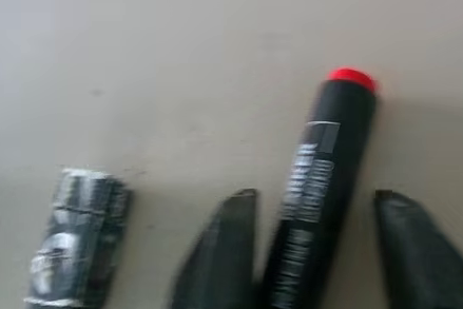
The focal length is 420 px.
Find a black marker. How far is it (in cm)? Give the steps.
Position in the image: (323, 178)
Edge pixels: (282, 205), (342, 223)
Apparent span = √((342 − 282)² + (223 − 205)²) = 63 px
Real span ≈ 1.9 cm
Distance from the camera = focal length × real span ÷ apparent span = 420 × 1.9 ÷ 63 = 12.7 cm
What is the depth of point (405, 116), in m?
0.14
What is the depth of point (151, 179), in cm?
14.9
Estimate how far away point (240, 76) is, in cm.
15.5
